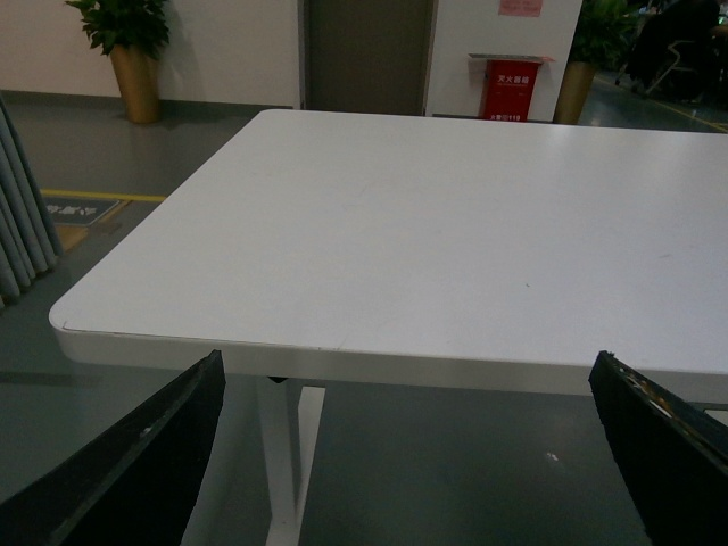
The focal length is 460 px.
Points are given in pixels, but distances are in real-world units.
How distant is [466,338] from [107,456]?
240 mm

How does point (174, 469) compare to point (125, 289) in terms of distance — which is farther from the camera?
point (125, 289)

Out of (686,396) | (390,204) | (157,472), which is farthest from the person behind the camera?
(390,204)

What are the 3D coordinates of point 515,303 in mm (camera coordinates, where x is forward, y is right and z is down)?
(321, 108, 17)

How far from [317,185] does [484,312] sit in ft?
0.877

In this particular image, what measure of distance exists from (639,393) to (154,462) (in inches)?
3.41

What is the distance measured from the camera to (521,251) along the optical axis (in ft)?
1.277

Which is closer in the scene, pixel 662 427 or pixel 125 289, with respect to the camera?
pixel 662 427

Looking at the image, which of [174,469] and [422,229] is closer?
[174,469]

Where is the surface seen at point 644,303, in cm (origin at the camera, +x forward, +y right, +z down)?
(32.7, 20.4, 1.7)

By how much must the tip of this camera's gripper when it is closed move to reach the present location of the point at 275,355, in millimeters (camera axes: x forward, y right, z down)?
(173, -62, 24)

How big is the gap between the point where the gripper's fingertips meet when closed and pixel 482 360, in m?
0.179

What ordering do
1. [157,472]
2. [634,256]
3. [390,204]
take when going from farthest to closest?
[390,204] > [634,256] > [157,472]

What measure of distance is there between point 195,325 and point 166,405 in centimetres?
21.6

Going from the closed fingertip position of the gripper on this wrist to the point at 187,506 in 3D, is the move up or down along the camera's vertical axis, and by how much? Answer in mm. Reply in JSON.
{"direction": "down", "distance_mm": 22}

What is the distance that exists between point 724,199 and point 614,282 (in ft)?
0.955

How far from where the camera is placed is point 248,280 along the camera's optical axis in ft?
1.091

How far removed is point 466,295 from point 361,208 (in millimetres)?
168

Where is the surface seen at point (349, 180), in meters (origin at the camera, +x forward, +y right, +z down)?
(0.521, -0.016, -0.114)

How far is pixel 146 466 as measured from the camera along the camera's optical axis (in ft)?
0.232

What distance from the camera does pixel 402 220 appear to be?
0.435 metres

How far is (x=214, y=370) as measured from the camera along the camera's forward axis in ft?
0.315

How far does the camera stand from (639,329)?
0.300m

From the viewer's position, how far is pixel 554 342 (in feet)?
0.931

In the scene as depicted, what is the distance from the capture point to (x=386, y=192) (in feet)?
1.609

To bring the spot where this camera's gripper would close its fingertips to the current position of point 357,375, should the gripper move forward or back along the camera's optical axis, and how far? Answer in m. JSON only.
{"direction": "forward", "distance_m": 0.177}

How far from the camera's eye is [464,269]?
360 mm
